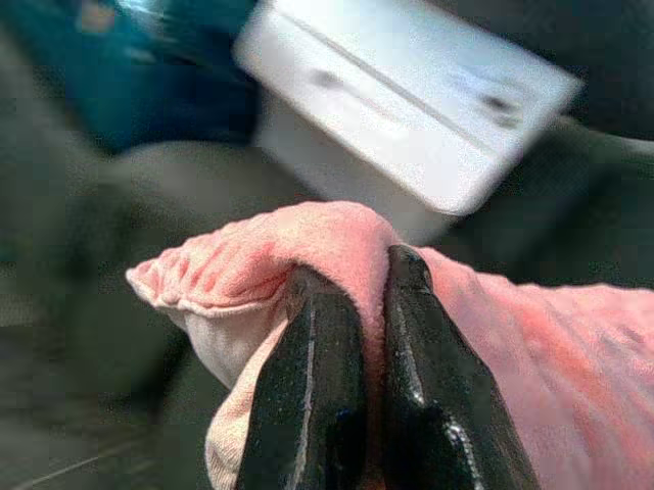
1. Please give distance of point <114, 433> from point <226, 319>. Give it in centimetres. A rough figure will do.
89cm
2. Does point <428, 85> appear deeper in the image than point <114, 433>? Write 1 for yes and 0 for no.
0
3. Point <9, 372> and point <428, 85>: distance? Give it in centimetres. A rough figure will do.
93cm
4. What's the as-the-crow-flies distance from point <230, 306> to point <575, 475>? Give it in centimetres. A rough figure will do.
10cm
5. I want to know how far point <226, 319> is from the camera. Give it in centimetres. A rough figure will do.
13cm
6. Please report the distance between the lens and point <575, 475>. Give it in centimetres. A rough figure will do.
9cm
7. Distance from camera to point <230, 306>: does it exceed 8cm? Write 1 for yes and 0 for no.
1
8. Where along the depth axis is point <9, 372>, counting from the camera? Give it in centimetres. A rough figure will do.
81cm
